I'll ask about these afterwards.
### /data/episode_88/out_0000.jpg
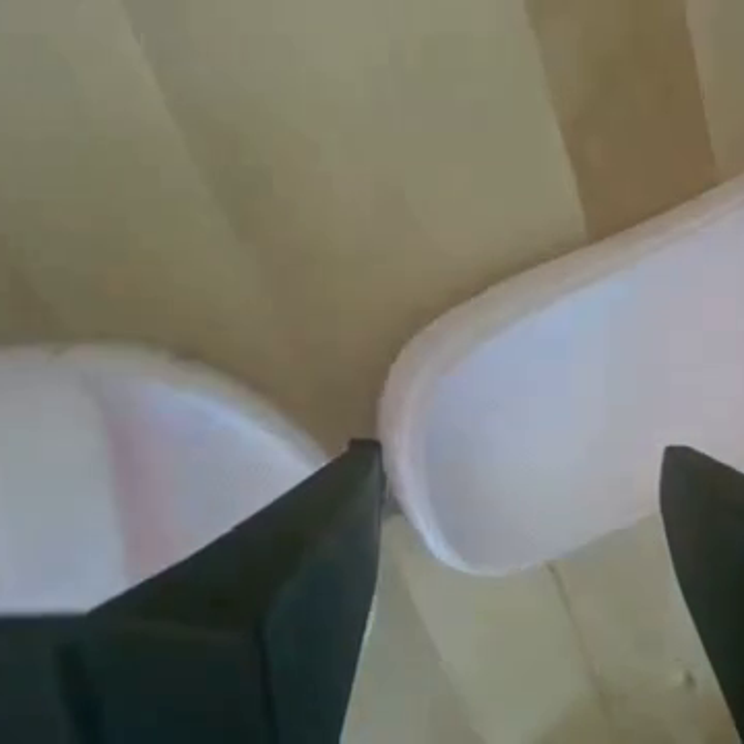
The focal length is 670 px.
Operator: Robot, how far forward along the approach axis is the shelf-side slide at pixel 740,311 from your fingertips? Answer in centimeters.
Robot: 11.0 cm
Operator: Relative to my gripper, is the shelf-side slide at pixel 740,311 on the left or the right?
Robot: Right
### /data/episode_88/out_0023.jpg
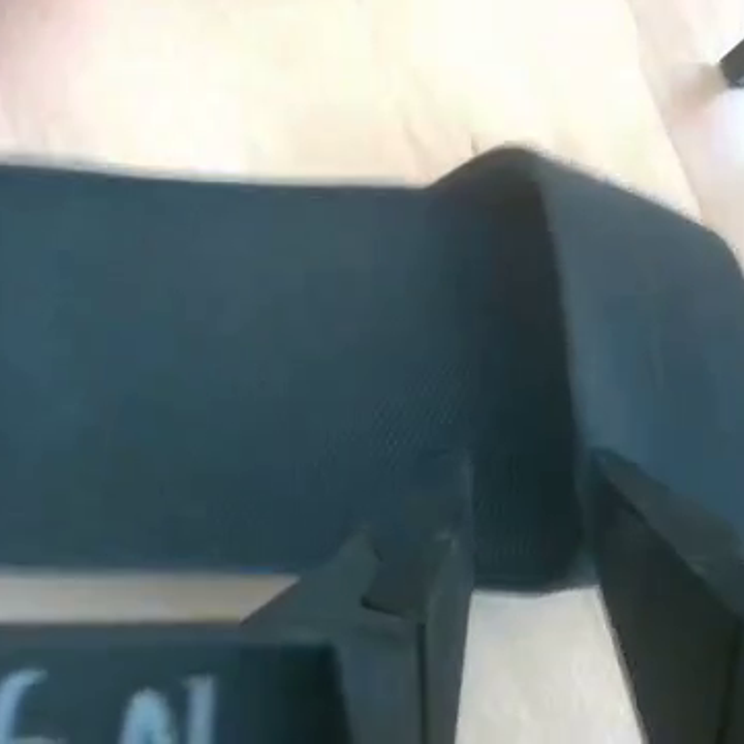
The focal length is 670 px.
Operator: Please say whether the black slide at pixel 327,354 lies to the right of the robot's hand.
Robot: No
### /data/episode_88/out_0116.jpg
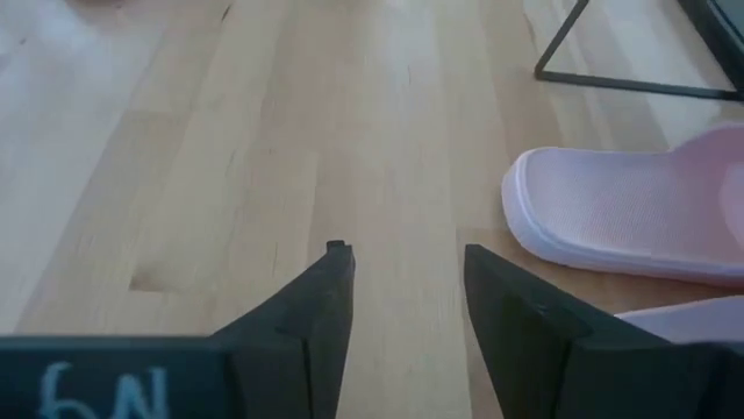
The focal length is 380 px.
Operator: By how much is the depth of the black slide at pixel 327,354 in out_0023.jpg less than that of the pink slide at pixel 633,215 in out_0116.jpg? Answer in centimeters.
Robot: 10.8 cm
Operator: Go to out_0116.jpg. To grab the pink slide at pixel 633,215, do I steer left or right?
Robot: Right
